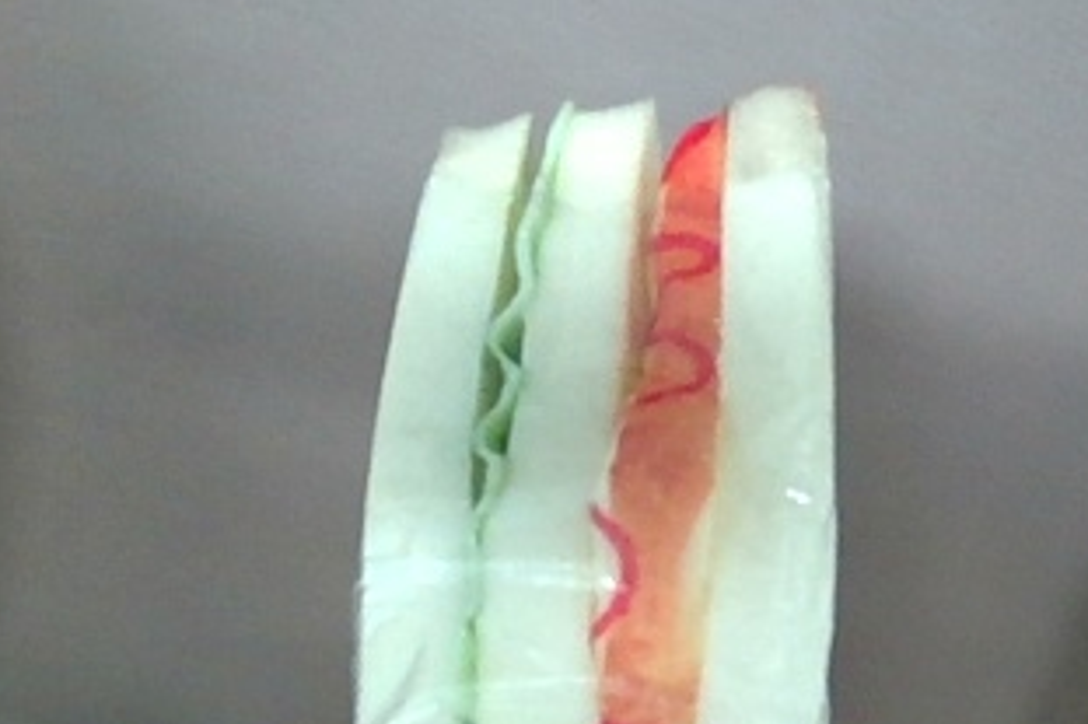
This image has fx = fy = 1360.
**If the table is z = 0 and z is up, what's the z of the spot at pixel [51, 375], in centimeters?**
0.0

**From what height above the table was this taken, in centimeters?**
27.0

